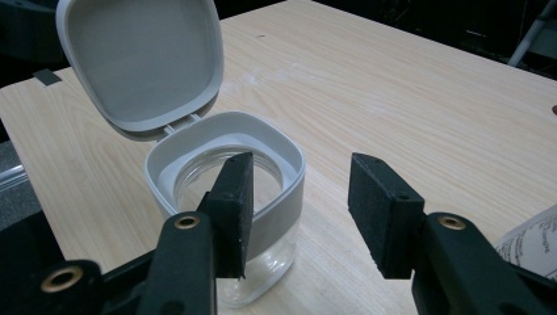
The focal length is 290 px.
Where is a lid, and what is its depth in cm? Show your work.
Position in the image: (142, 45)
Edges: (74, 69), (222, 69)
Size in pixels = 222 - 74 = 148 px
Physical size ≈ 7.6 cm
Distance = focal length × physical size / size in pixels = 290 × 7.6 / 148 = 14.9 cm
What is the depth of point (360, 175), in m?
0.094
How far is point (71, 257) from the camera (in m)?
0.216
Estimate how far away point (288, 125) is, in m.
0.330
